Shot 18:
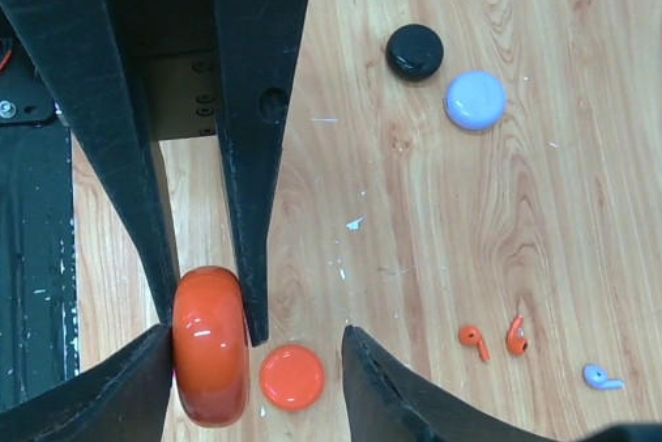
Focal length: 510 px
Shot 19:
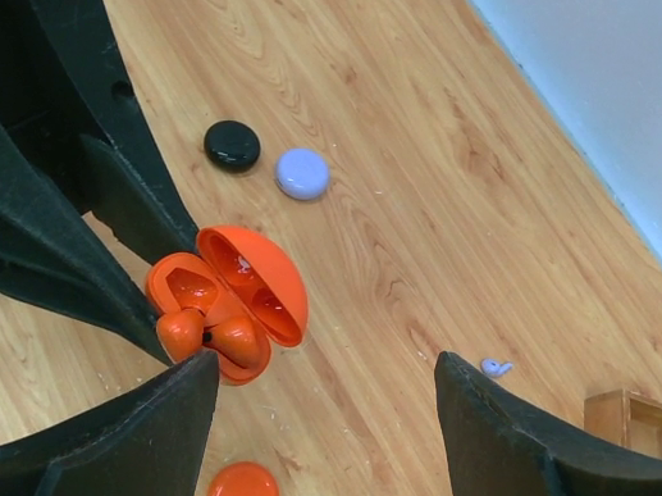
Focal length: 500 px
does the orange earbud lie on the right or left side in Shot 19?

left

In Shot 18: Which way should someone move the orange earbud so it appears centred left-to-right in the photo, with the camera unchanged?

left

